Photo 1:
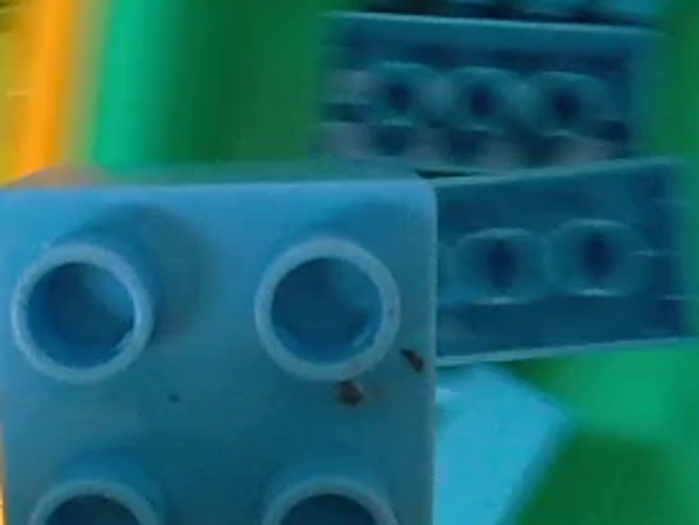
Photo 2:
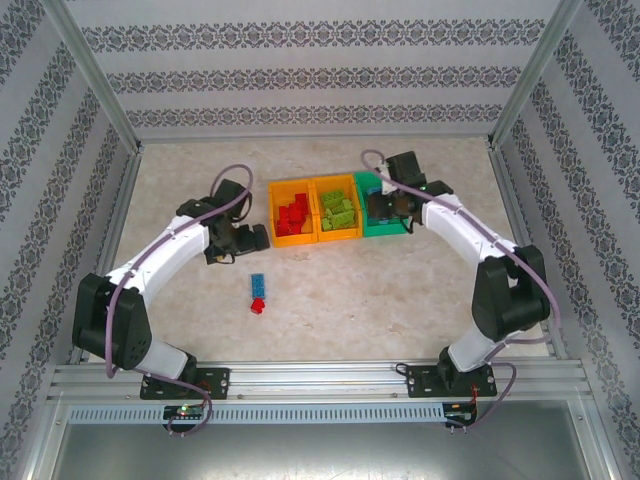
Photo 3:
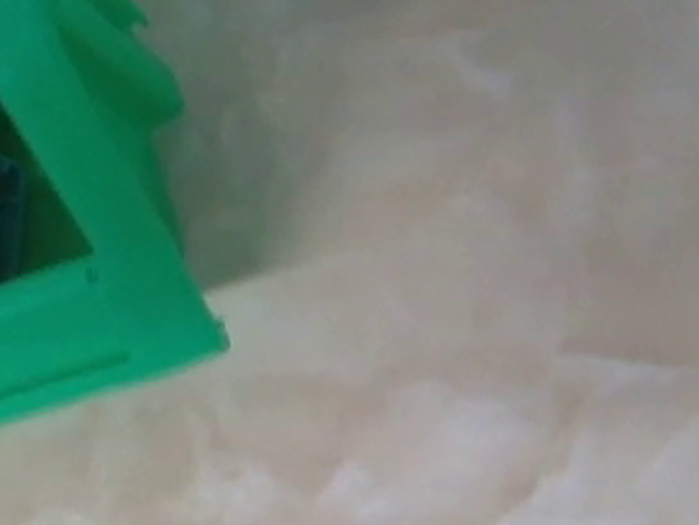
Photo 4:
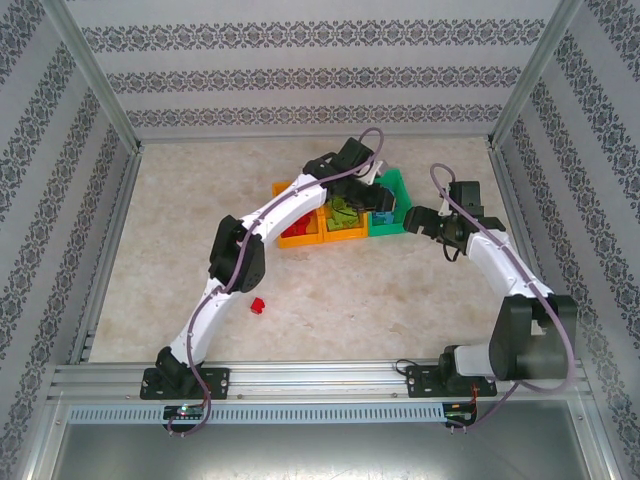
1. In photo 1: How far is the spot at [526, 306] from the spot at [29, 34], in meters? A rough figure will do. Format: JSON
{"result_m": 0.09}
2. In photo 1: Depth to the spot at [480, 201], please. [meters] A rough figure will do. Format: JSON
{"result_m": 0.18}
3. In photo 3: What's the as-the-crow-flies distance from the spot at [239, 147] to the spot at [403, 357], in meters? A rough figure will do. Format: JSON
{"result_m": 0.05}
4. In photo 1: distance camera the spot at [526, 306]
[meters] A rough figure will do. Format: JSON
{"result_m": 0.18}
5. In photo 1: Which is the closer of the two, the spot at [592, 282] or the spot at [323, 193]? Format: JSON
{"result": "spot at [323, 193]"}
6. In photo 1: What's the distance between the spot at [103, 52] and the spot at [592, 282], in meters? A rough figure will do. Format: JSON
{"result_m": 0.09}
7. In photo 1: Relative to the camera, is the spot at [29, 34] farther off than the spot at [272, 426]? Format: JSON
{"result": true}
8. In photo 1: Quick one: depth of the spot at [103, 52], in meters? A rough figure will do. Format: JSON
{"result_m": 0.15}
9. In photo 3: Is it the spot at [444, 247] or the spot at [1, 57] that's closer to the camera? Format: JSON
{"result": "spot at [1, 57]"}
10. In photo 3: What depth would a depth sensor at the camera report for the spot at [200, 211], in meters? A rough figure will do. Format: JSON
{"result_m": 0.21}
